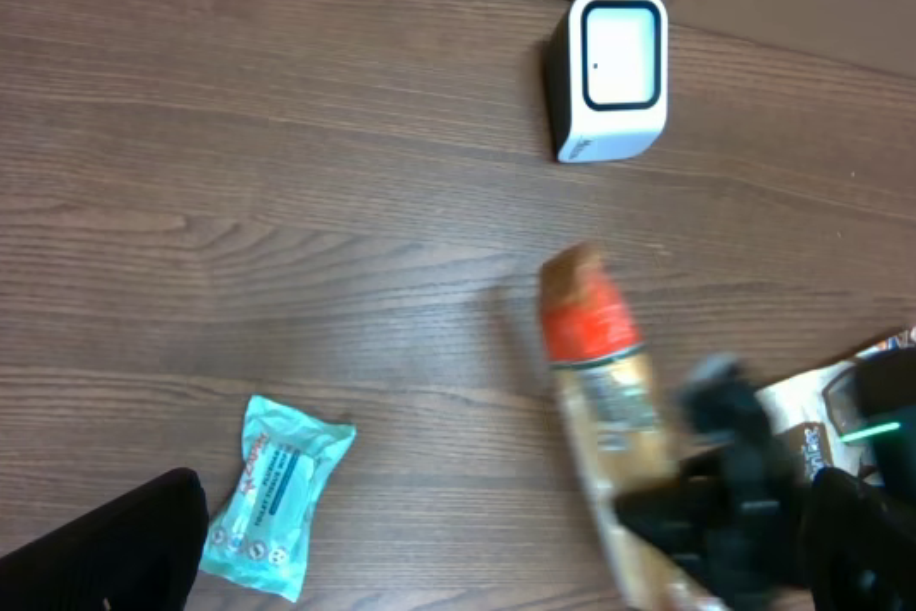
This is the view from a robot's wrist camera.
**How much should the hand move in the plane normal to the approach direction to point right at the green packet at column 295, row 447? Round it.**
Left 15 centimetres; down 20 centimetres.

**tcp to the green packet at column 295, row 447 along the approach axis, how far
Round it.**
25 centimetres.

